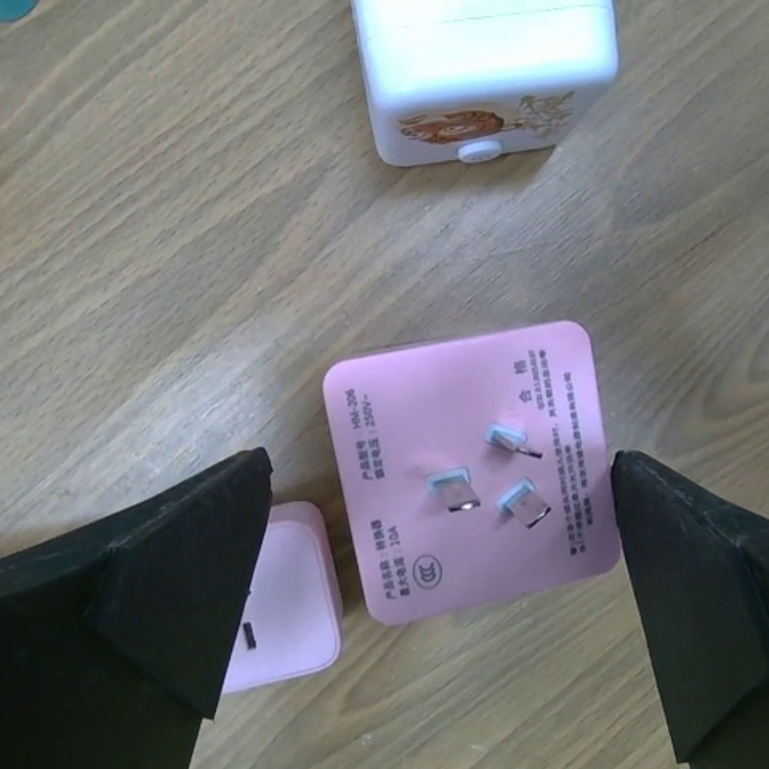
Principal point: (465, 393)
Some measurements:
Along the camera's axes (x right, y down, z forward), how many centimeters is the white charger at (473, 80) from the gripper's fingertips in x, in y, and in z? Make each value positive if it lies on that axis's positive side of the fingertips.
0.7, -8.3, -1.6

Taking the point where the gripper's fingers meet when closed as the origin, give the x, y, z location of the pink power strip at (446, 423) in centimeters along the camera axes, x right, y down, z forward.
0.2, -1.0, -1.4

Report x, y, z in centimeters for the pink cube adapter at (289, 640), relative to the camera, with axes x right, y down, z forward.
-4.8, 6.7, 17.1

